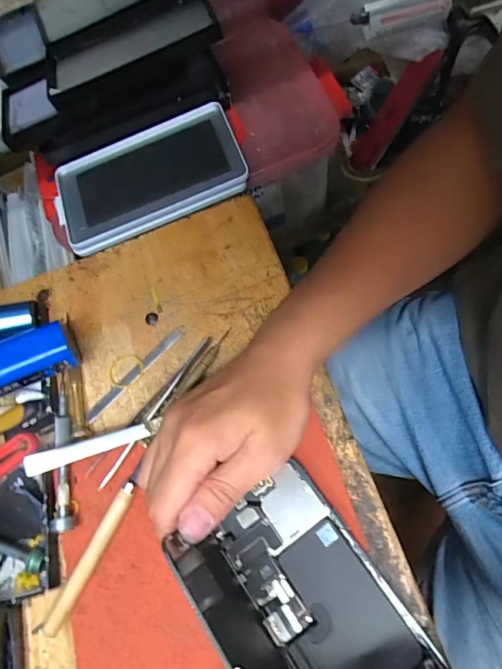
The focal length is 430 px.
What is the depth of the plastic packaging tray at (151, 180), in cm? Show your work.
Edges: (59, 217), (237, 142)
Real span parallel to the image plane: about 19.3 cm
Span in the image = sqrt((237 - 59)^2 + (217 - 142)^2) = 193 px
Depth = focal length * real span / span in the image = 430 * 19.3 / 193 = 43.0 cm
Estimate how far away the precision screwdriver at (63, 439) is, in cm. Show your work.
Edges: (63, 375), (63, 532)
Real span parallel to the image plane: about 11.7 cm
Span in the image = 532 - 375 = 157 px
Depth = focal length * real span / span in the image = 430 * 11.7 / 157 = 32.0 cm
